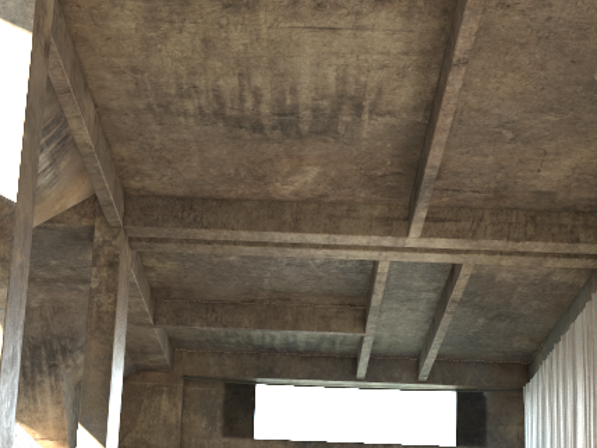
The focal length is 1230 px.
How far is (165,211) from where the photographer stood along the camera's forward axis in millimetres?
19745

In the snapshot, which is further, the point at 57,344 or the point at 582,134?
the point at 57,344

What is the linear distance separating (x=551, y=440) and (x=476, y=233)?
6.58 metres

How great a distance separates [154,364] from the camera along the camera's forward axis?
1086 inches

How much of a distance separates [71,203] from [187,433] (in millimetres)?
10189

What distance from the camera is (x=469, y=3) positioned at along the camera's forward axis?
13.3 metres

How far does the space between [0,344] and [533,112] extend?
27.3ft

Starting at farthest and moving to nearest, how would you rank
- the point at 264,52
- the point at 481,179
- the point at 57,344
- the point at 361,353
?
the point at 361,353, the point at 57,344, the point at 481,179, the point at 264,52

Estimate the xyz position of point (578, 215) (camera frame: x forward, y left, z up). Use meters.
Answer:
(19.75, -4.47, 0.12)

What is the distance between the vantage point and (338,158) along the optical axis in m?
18.2

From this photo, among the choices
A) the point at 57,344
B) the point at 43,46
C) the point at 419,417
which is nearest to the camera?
the point at 43,46

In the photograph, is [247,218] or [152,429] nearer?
[247,218]

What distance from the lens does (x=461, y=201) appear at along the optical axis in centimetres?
1956

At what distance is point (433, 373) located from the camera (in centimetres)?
2818

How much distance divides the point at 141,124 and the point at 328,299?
8.01m

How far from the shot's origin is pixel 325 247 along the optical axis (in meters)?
20.3

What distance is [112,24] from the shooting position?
591 inches

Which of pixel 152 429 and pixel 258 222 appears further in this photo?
pixel 152 429

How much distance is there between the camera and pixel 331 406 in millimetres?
57276

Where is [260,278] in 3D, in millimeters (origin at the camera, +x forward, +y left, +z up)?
(23403, 731, -1045)

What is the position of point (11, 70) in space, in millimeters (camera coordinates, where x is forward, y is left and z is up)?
(12410, 2817, 1481)

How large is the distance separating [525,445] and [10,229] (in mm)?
18648

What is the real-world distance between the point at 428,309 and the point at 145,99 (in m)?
9.84
